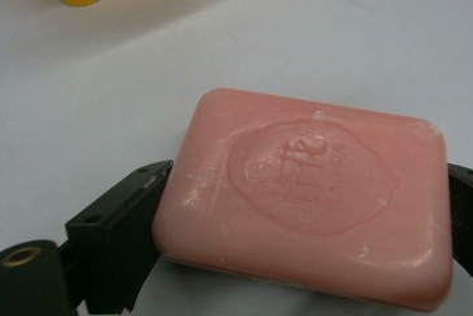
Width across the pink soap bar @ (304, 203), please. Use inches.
1.9 inches
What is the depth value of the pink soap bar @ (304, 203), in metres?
0.069 metres
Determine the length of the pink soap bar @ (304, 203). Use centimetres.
7.0 centimetres
